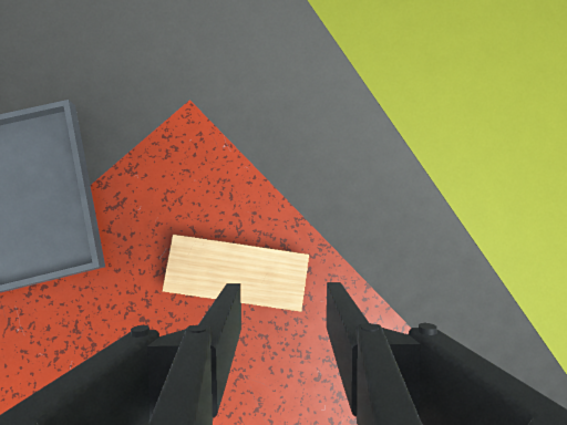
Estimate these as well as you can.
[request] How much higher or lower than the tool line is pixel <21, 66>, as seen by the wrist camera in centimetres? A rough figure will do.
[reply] Up: 16 cm
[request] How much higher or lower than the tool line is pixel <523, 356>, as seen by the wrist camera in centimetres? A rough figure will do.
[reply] Down: 11 cm
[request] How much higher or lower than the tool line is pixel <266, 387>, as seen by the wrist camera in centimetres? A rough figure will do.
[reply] Down: 13 cm
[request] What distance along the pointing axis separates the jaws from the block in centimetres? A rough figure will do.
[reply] Around 18 cm
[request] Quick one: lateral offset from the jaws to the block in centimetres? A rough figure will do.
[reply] Left: 4 cm
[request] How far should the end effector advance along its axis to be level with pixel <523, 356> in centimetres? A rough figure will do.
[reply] Around 19 cm
